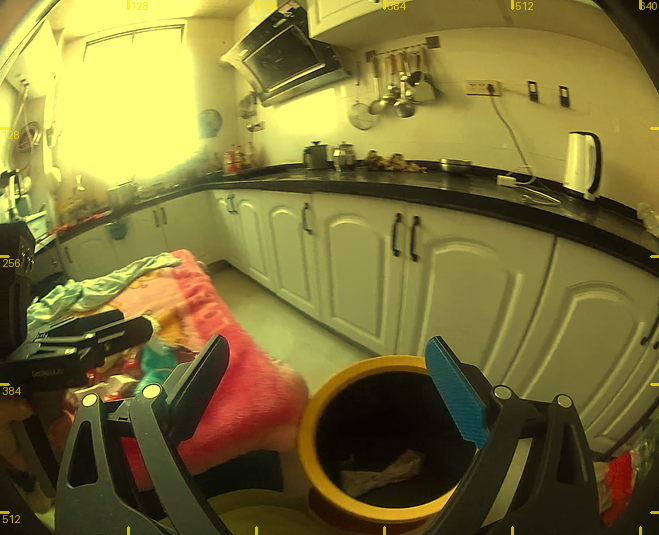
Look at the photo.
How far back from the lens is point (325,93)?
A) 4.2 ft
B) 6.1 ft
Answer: A
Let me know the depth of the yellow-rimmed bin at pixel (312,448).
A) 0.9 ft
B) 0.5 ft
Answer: A
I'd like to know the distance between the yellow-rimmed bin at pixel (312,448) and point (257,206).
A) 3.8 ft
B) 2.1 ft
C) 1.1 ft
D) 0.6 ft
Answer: A
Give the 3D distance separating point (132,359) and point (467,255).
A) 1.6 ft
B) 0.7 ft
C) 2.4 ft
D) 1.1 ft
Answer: C
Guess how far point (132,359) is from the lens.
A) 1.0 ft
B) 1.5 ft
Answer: A
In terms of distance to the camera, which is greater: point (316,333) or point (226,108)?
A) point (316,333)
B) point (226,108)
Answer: B
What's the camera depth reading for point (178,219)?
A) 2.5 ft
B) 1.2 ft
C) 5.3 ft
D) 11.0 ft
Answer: C
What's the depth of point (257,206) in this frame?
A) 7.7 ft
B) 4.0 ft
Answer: B
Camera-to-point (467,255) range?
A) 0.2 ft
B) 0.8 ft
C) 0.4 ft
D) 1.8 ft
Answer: D
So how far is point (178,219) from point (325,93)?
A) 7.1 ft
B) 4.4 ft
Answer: B
